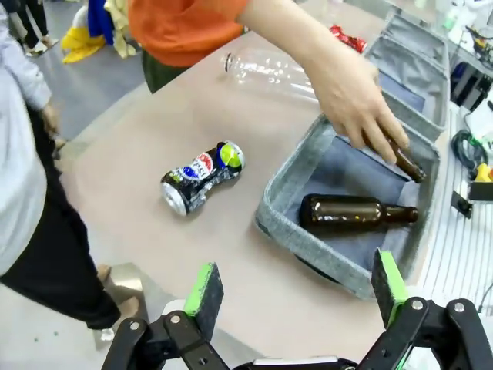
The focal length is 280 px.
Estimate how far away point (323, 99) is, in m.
0.348
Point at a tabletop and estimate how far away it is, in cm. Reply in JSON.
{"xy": [253, 130], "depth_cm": 50.2}
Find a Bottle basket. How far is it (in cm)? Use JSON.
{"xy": [290, 185], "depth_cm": 43.1}
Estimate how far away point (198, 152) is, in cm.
46.6
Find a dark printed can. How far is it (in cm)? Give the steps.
Pixel: (202, 176)
Opposite edges: (166, 201), (241, 151)
Size in the image = sqrt((241 - 166)**2 + (201 - 151)**2) = 90 px
Physical size ~ 13.1 cm
Distance from the camera = focal length * physical size / size in the image = 280 * 13.1 / 90 = 40.8 cm
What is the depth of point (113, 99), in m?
1.810
